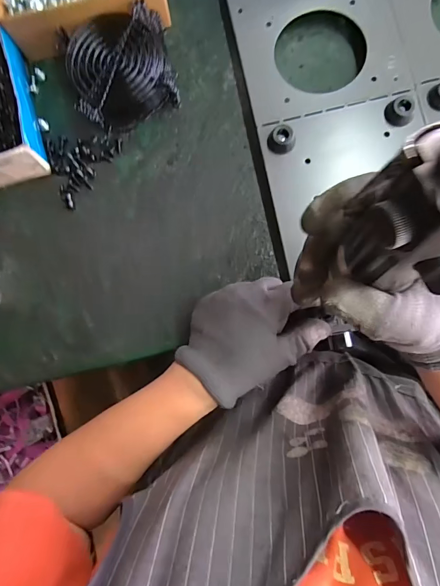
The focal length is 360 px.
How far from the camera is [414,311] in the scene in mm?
182

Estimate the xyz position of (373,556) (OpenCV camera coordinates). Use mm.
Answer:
(84, 145, 199)

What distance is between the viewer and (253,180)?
364 mm

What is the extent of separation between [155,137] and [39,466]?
0.33 m

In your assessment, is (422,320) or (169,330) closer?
(422,320)

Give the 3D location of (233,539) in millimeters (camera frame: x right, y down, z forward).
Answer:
(8, 142, 206)

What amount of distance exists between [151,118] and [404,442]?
1.264 feet

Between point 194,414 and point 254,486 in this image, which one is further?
point 194,414

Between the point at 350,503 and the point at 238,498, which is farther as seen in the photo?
the point at 238,498

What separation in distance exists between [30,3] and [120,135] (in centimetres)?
14.4

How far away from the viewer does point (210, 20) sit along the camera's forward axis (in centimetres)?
38.4

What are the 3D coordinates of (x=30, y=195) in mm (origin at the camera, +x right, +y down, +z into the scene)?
(-197, -101, 376)

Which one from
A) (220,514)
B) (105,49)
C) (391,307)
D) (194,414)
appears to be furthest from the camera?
(105,49)

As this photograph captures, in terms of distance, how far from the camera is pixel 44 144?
1.236 feet

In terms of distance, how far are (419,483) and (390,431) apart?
0.07 metres

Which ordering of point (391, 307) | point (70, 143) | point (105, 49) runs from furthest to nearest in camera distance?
point (70, 143) → point (105, 49) → point (391, 307)

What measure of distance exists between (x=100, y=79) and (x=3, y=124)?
10.8 centimetres

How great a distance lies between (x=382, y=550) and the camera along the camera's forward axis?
0.658ft

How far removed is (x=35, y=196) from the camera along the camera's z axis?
14.74 inches

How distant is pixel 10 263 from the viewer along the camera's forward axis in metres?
0.37

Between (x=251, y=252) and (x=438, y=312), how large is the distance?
19.1cm

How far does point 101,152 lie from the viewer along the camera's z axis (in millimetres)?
371

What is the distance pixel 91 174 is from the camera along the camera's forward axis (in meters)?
0.37
